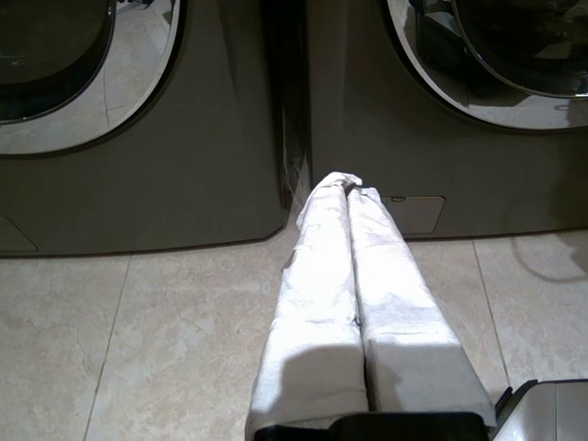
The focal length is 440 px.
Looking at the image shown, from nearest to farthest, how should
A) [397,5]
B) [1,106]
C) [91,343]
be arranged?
[397,5] → [1,106] → [91,343]

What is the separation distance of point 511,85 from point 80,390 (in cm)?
79.2

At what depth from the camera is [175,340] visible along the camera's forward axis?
0.767 meters

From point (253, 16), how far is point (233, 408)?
0.569m

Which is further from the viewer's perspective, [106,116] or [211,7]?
[106,116]

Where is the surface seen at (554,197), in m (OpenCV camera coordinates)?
(0.456, -0.040, 0.744)

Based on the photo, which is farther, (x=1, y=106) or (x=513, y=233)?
(x=513, y=233)

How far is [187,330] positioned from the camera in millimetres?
775

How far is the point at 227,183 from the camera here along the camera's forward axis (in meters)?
0.721

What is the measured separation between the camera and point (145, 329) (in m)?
0.782

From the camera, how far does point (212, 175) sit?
27.61 inches

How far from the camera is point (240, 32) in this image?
51.9 cm

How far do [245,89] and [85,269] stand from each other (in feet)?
1.696

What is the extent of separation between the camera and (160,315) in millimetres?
796

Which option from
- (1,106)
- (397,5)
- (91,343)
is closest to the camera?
(397,5)

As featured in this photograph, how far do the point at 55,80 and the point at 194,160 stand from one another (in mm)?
208

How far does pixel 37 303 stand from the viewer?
823 millimetres

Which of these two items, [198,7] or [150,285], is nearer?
[198,7]

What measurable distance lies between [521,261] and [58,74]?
809 millimetres

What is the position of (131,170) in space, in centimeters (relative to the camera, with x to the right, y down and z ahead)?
(-24.5, -7.6, 66.9)

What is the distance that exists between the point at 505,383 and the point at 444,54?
1.686 feet

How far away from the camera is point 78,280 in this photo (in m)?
0.848

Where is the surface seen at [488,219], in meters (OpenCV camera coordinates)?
(0.358, -0.002, 0.790)
